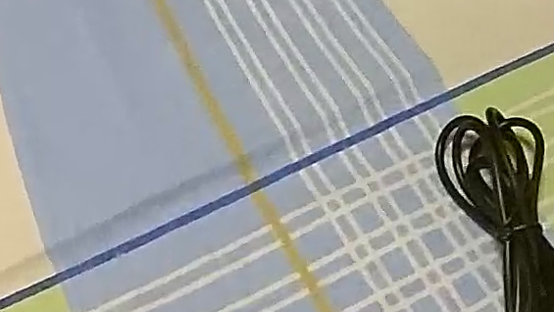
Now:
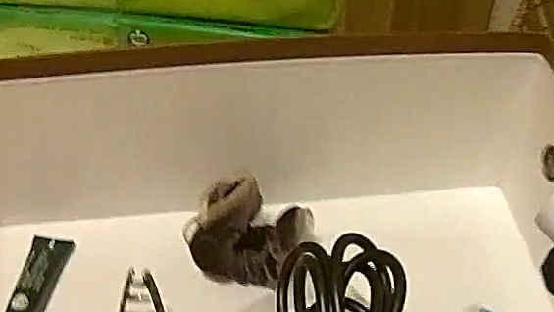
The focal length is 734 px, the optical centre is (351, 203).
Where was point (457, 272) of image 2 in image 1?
out of view
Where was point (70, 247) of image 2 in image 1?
out of view
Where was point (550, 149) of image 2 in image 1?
out of view
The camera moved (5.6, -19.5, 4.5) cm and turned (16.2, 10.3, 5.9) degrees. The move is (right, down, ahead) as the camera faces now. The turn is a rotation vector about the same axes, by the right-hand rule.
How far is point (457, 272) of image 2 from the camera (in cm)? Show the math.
Same point in image 1: out of view, so can't triangulate
Estimated depth ≈ 40.9 cm
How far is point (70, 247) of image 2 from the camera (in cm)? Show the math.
Same point in image 1: out of view, so can't triangulate
Estimated depth ≈ 38.7 cm
